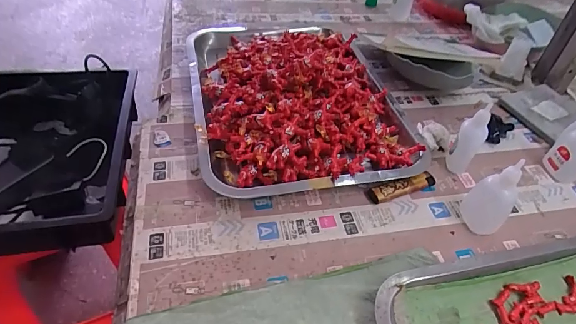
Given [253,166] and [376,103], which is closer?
[253,166]

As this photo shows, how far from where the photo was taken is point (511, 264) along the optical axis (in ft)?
1.14

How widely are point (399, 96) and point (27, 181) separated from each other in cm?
65.3

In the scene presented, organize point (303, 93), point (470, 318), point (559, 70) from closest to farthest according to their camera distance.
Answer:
point (470, 318) → point (303, 93) → point (559, 70)

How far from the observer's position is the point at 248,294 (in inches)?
12.77

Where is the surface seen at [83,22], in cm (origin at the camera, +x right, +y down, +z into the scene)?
(-118.9, -81.1, 218.0)

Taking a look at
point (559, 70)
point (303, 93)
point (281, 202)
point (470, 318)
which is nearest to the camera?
point (470, 318)

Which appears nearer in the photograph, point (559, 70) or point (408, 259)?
point (408, 259)

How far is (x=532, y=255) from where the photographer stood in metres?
0.35

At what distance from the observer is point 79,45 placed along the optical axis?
79.76 inches

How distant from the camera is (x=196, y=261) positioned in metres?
0.34

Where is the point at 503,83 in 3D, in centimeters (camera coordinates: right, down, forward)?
(33.2, -12.1, 57.9)

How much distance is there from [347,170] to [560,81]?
39.0 centimetres

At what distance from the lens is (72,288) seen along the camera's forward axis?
1064mm

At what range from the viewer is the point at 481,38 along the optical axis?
2.108 ft

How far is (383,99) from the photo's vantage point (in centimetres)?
50.2

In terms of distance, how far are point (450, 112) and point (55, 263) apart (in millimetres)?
1149

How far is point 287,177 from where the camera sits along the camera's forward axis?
1.282 feet

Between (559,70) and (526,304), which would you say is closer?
(526,304)

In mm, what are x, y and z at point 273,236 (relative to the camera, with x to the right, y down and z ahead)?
(-14, 73, 370)

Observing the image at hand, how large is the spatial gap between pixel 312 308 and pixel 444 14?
65.0cm

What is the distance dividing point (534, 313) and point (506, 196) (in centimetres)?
10.4

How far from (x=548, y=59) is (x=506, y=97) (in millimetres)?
104
